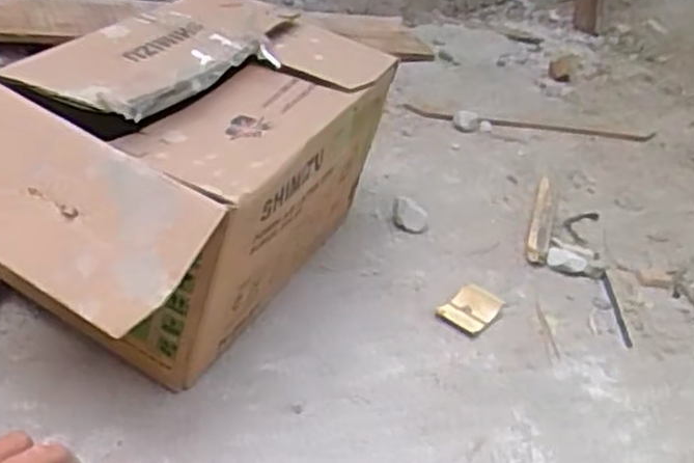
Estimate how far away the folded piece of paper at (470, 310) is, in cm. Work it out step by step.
Edge pixels: (435, 314), (504, 302)
True size ≈ 8.3 cm
Size in the image = √((504 - 435)² + (314 - 302)²) = 70 px
Focal length ≈ 800 px
Distance from the camera = focal length × true size / size in the image = 800 × 8.3 / 70 = 94.9 cm
